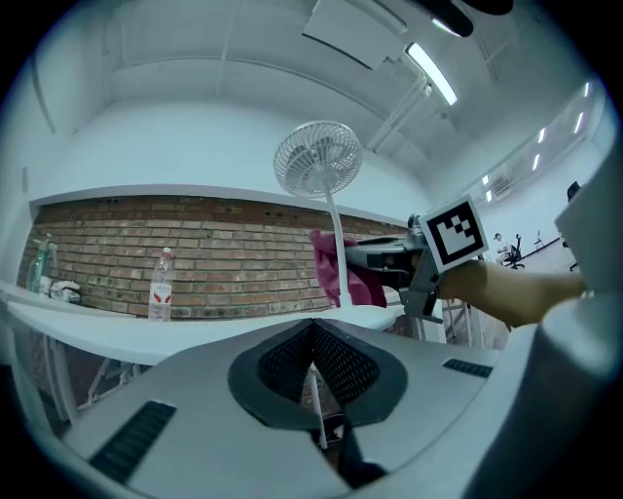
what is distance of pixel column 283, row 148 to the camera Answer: 185 millimetres, roughly.
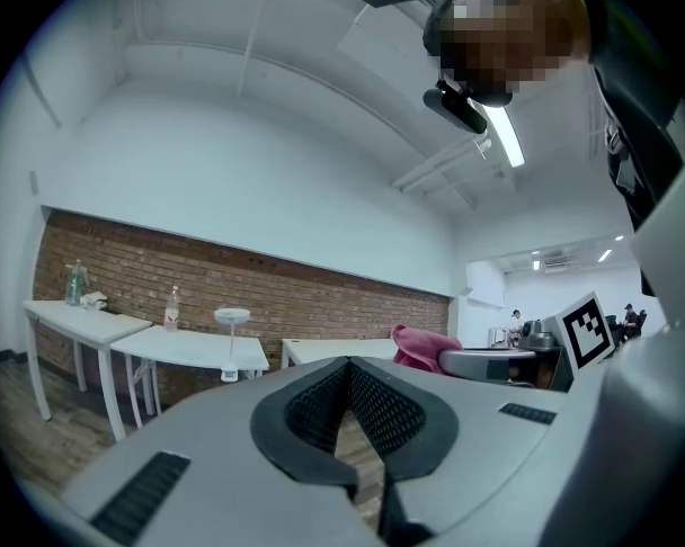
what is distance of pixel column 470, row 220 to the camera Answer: 2784 millimetres, roughly.
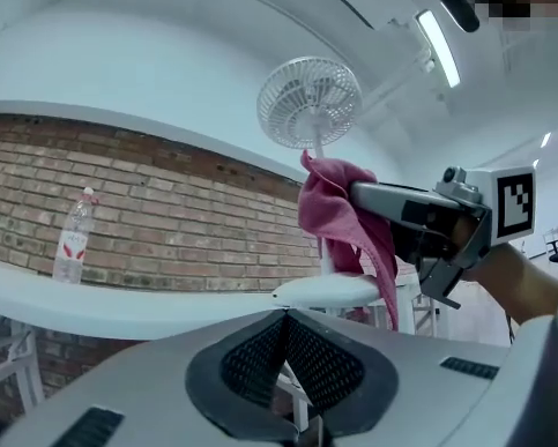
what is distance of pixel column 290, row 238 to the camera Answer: 998 millimetres, roughly.
